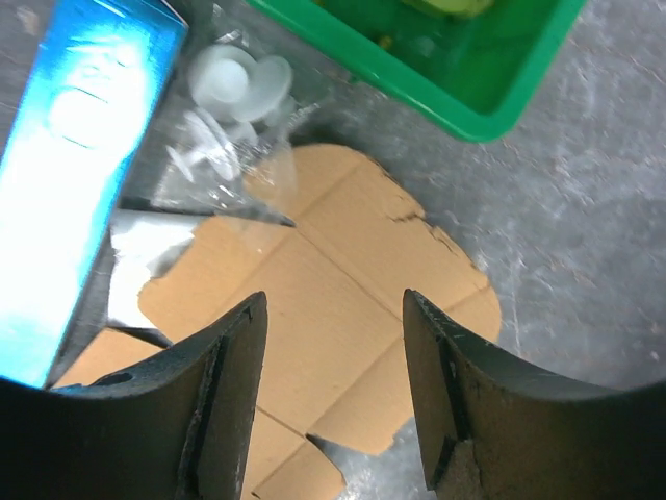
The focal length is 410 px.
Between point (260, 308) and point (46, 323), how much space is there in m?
0.109

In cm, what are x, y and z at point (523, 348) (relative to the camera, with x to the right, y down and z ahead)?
(13.2, 7.0, 29.0)

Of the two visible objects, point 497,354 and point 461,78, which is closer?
point 497,354

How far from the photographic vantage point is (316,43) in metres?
0.147

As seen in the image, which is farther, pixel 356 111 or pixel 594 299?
pixel 594 299

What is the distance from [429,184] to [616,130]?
0.128 metres

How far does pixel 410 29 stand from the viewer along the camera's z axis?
8.11 inches

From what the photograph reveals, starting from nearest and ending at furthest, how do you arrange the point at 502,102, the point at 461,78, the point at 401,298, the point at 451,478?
the point at 451,478 < the point at 502,102 < the point at 461,78 < the point at 401,298

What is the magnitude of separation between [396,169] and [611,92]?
142 mm

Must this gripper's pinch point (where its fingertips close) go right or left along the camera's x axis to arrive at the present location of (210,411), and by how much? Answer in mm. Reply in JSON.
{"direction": "left", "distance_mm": 25}

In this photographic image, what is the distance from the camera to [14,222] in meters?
0.156

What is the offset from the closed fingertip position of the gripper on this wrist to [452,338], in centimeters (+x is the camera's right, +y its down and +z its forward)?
(3.0, 0.2, -4.9)

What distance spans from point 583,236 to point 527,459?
0.258 metres

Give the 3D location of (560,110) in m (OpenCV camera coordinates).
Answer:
(0.132, -0.084, 0.242)

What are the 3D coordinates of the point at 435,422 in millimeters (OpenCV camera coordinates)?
(24, 44, 104)

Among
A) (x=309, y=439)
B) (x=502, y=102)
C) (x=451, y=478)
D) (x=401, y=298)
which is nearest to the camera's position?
(x=451, y=478)

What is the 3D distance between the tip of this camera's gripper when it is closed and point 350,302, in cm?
10.0

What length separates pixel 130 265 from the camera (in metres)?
0.204

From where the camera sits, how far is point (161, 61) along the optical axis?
148mm

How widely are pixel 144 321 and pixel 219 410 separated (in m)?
0.148

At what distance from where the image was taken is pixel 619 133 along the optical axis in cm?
25.5

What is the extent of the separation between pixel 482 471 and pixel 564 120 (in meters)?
0.237

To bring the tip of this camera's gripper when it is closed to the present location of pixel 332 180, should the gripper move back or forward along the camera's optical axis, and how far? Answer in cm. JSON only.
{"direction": "forward", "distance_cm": 5.9}

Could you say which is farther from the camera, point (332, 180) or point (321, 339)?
point (321, 339)

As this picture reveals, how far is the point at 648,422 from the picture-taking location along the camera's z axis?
0.122ft

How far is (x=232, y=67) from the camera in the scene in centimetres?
18.6

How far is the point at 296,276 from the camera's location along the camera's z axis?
235 millimetres
